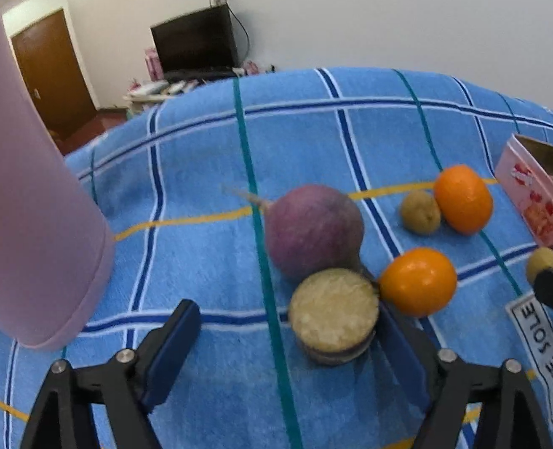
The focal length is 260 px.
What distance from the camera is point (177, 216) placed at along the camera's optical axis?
181 mm

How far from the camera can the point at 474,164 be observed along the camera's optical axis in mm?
190

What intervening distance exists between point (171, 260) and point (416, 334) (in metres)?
0.140

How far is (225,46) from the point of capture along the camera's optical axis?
1.268 metres

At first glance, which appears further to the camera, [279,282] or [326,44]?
[326,44]

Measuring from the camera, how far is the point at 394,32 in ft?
2.854

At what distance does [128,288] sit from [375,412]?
15.7cm

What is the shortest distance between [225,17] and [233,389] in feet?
5.417

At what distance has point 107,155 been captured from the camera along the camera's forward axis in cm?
20.1

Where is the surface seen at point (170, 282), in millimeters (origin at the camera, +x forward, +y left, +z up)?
(140, 63, -34)

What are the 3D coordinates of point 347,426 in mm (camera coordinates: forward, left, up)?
(85, -31, -89)

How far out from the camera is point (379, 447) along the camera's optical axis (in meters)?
0.075

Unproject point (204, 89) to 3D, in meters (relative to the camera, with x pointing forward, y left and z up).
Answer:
(0.206, 0.067, 0.123)

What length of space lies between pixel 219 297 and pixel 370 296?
0.257 ft

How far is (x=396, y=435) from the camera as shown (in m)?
0.077

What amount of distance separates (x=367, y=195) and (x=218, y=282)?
11.9cm

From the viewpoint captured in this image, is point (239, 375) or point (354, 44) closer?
point (239, 375)

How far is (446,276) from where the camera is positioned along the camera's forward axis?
10.4cm

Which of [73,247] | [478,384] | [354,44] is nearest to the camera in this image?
[478,384]

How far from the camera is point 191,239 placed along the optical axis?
16.4 centimetres

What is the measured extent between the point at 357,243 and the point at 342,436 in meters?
0.091

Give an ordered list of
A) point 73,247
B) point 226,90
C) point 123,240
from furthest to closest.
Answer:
point 226,90, point 123,240, point 73,247
